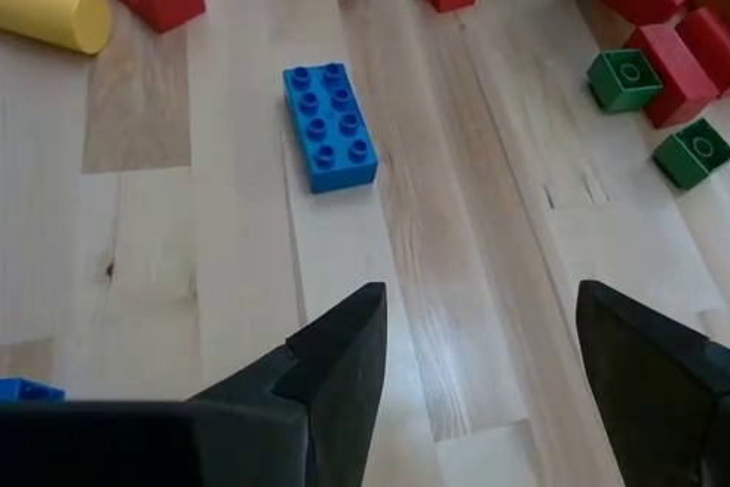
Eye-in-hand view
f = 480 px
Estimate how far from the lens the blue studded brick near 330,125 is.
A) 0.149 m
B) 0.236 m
B
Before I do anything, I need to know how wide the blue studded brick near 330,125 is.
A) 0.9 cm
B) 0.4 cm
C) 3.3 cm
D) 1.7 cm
C
